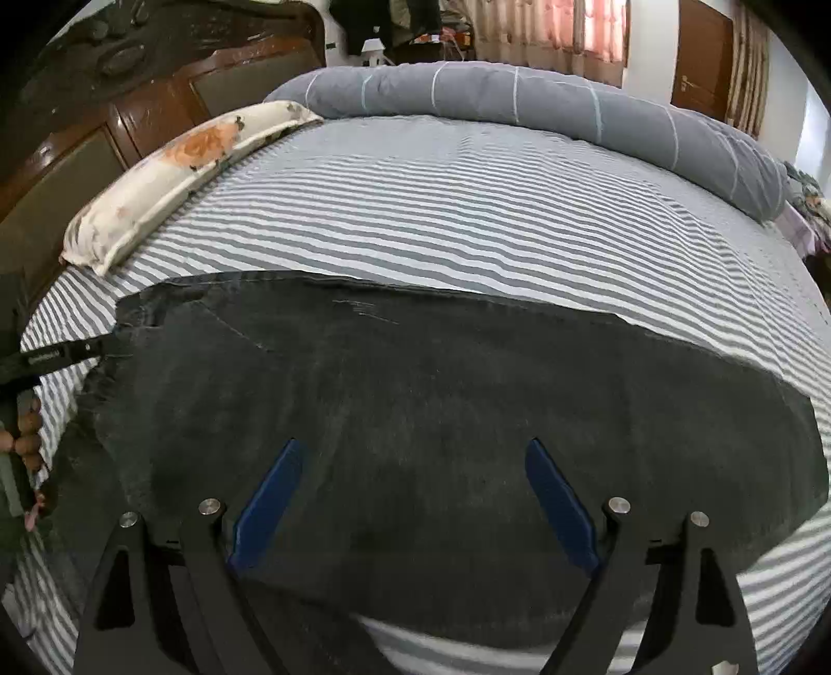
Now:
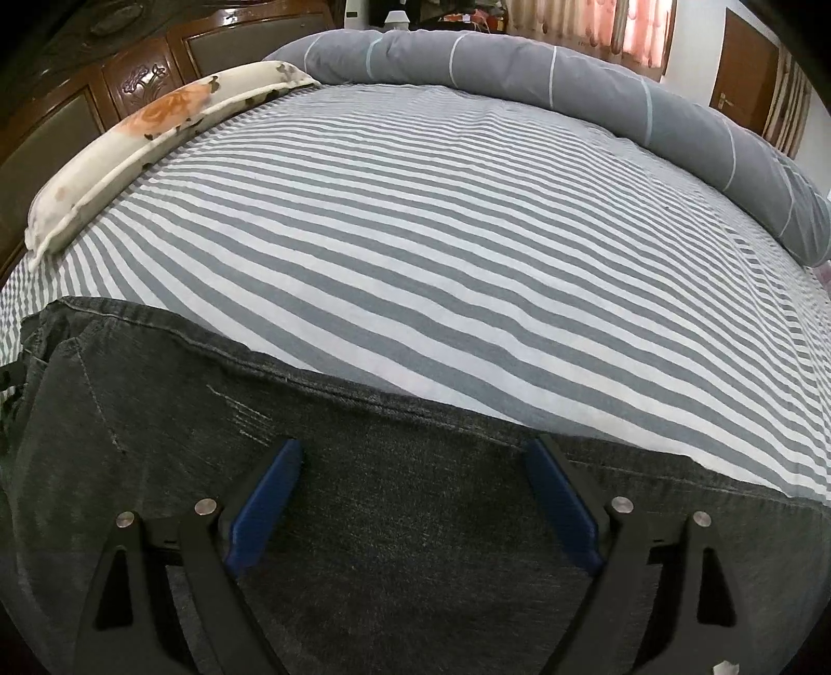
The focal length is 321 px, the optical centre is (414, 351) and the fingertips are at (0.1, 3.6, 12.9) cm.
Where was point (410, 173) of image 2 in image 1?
[416, 195]
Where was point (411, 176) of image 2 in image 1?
[418, 194]
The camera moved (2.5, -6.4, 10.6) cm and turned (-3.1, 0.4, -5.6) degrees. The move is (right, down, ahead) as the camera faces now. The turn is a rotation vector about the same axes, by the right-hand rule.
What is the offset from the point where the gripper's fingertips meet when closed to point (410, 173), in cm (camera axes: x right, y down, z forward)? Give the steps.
Same point in image 1: (416, 195)
Lens distortion: too large to triangulate
Depth by eye ≈ 21.2 cm
Right of the camera ≈ -0.3 cm
Down from the camera ≈ -13.3 cm
From the fingertips = (right, down, depth) - fingertips = (-0.3, -13.3, 21.2) - (0.1, 3.6, 12.9) = (-0.4, -16.9, 8.3) cm
Between the fingers? no
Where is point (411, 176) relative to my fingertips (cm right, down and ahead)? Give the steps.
Same point in image 1: (418, 194)
Lens distortion: too large to triangulate
Depth by eye ≈ 20.9 cm
Right of the camera ≈ -0.3 cm
Down from the camera ≈ -12.7 cm
From the fingertips = (right, down, depth) - fingertips = (-0.3, -12.7, 20.9) - (0.1, 3.6, 12.9) = (-0.4, -16.3, 8.0) cm
Between the fingers? no
